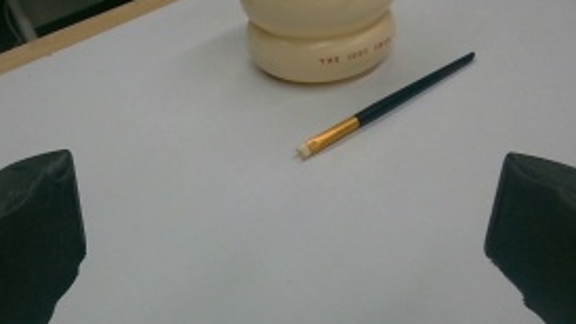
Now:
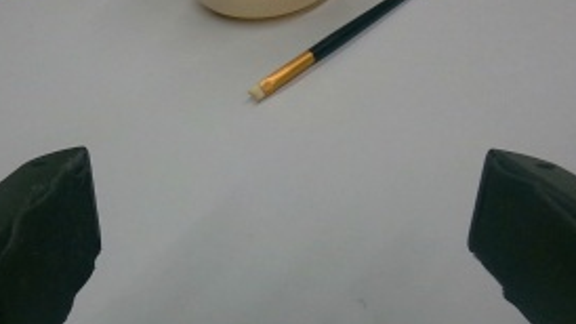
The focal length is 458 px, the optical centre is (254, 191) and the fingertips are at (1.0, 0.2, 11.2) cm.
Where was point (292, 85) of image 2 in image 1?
[336, 146]
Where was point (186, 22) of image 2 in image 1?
[240, 82]
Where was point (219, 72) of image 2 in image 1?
[269, 129]
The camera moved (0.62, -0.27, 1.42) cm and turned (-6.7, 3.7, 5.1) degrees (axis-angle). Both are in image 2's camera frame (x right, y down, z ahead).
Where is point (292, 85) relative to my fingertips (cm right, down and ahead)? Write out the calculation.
In image 1: (336, 146)
Lens distortion: small
Corrected for the turn = (336, 146) rotated by (6.7, -3.7, -5.1) degrees = (300, 86)
Disparity in x = 300 - 292 = 8 px, too small to triangulate
Estimated depth ~ 24.1 cm
Right of the camera = (x - centre x) * depth / focal length = (292 - 254) * 24.1 / 458 = 2.0 cm
Down from the camera = (y - centre y) * depth / focal length = (85 - 191) * 24.1 / 458 = -5.6 cm
Offset = (right, down, depth) - fingertips = (2.0, -5.6, 24.1) - (1.0, 0.2, 11.2) = (1.0, -5.8, 12.9) cm
Between the fingers? no
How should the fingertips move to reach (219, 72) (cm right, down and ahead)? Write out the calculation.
In image 1: (269, 129)
Lens distortion: small
Corrected for the turn = (269, 129) rotated by (6.7, -3.7, -5.1) degrees = (231, 74)
Disparity in x = 231 - 219 = 12 px
Pixels from centre = 231 - 254 = -23 px
Depth = (focal length * move right - pixels from centre * move ahead) / disparity = (458 * 0.62 - (-23) * 1.42) / 12 = (283.96 - (-32.66)) / 12 = 316.62 / 12 = 26.4 cm
Right of the camera = (x - centre x) * depth / focal length = (219 - 254) * 26.4 / 458 = -2.0 cm
Down from the camera = (y - centre y) * depth / focal length = (72 - 191) * 26.4 / 458 = -6.9 cm
Offset = (right, down, depth) - fingertips = (-2.0, -6.9, 26.4) - (1.0, 0.2, 11.2) = (-3.0, -7.1, 15.2) cm
Between the fingers? no
